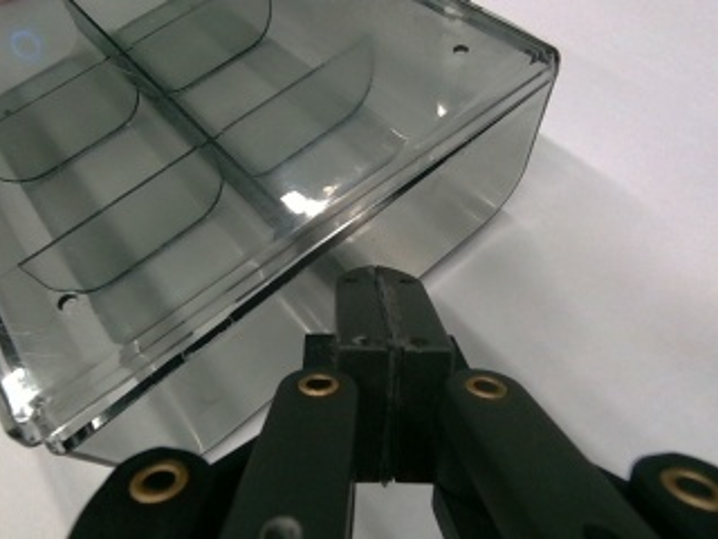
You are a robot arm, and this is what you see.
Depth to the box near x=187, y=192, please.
0.161 m
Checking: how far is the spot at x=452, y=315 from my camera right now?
0.133 m
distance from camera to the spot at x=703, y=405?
0.118 m
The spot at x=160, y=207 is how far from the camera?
0.159 m
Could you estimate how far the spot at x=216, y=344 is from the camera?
0.093 m
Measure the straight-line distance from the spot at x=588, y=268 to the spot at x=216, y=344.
0.102 m
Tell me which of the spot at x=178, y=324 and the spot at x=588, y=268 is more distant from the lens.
the spot at x=588, y=268
